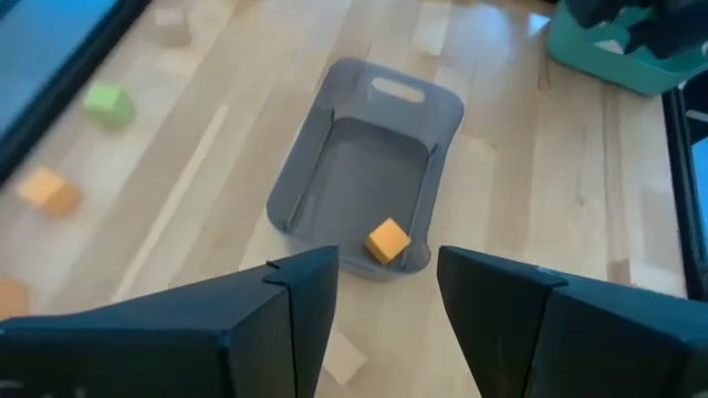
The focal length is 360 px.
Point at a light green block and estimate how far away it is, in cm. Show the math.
Location: (108, 106)
Endpoints: (97, 119), (122, 90)
Span in pixels = sqrt((122 - 97)^2 + (119 - 90)^2) = 38 px
True span: about 4.1 cm
Depth = focal length * true span / span in pixels = 360 * 4.1 / 38 = 38.8 cm
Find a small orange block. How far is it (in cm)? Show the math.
Location: (387, 241)
Endpoints: (373, 255), (401, 228)
Span in pixels = sqrt((401 - 373)^2 + (255 - 228)^2) = 39 px
True span: about 3.8 cm
Depth = focal length * true span / span in pixels = 360 * 3.8 / 39 = 35.1 cm
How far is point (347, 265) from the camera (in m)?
0.359
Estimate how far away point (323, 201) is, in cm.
38.4
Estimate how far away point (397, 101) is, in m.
0.410
